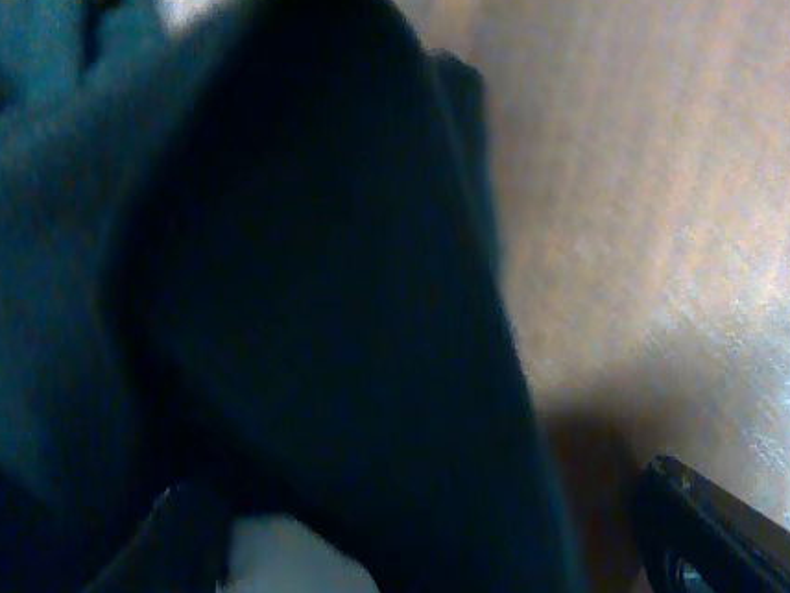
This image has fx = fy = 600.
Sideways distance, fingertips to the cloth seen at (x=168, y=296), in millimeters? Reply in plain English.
Lining my fingers up with the cloth seen at (x=168, y=296) takes a sideways move of 43 millimeters left.
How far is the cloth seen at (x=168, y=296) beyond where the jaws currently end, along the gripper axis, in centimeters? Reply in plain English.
Projected onto the approach axis, the distance from the fingertips to the cloth seen at (x=168, y=296) comes to 1.7 centimeters.
